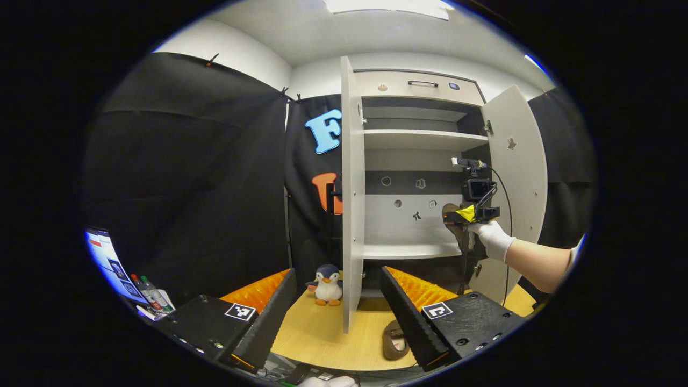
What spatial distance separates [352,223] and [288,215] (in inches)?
35.60

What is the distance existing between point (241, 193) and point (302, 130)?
1.964ft

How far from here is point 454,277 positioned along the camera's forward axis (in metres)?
0.543

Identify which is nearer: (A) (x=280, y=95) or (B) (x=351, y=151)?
(B) (x=351, y=151)

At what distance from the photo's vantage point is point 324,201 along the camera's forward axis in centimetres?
104.9

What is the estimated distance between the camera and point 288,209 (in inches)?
42.73

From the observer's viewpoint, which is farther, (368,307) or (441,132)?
(368,307)

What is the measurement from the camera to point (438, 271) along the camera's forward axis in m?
0.615

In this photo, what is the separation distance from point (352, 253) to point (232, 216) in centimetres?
64.6

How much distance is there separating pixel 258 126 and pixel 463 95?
0.949m

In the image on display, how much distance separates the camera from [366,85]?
0.468 meters

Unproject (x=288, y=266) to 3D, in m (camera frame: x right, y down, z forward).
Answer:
(-0.378, 0.551, 1.057)

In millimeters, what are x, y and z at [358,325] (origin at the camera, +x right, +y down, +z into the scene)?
(57, 531, 448)

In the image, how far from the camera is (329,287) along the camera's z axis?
61.2 cm

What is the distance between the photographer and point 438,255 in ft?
1.519

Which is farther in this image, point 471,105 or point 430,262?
point 430,262

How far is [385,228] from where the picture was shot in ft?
2.541

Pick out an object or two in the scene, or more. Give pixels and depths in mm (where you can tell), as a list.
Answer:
- open shoe cabinet [416, 139]: 529 mm
- wooden table [317, 332]
- penguin toy [328, 285]: 616 mm
- screen [110, 258]
